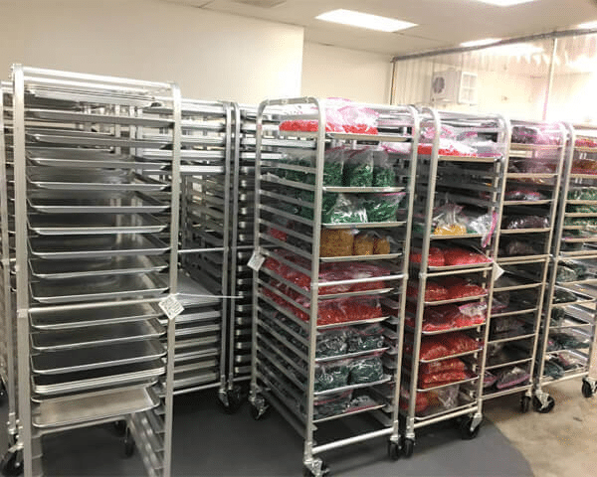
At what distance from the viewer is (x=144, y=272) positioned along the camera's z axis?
77.7 inches

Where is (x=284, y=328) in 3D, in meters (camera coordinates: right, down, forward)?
(-0.08, 0.47, 2.71)

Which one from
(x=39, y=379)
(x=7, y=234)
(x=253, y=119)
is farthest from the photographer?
(x=253, y=119)

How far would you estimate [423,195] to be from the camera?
2.76m

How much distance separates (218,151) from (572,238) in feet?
7.14

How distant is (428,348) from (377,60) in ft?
14.6

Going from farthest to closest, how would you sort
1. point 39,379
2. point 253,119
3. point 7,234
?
point 253,119
point 7,234
point 39,379

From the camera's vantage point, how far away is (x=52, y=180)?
6.62 ft

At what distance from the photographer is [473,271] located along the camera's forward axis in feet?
8.93

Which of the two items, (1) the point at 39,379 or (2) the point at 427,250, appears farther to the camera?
(2) the point at 427,250

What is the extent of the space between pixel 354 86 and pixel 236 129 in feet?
11.9

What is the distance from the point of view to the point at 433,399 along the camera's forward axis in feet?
9.59

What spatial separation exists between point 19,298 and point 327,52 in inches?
193

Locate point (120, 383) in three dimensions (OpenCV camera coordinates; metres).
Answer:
(-0.69, 0.56, 2.02)

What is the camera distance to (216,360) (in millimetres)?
3115

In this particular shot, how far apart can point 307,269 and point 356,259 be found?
23cm

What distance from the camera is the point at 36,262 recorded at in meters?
2.09

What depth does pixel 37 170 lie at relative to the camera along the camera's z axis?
213 centimetres

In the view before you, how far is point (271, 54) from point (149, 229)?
133 inches

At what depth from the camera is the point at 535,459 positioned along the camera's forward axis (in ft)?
9.16

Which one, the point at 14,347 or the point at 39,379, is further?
the point at 14,347

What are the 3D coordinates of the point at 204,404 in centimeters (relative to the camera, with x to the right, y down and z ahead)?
(-58, 103, 319)

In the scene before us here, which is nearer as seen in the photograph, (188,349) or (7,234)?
(7,234)
